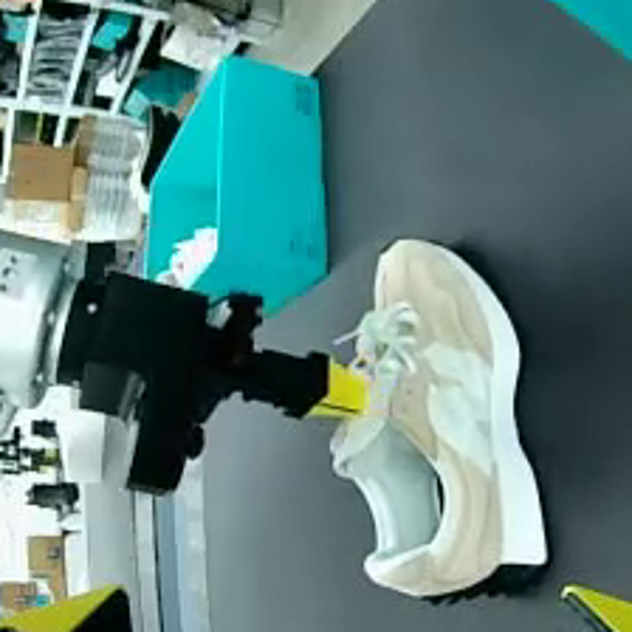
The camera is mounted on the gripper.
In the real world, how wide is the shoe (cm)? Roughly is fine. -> 12 cm
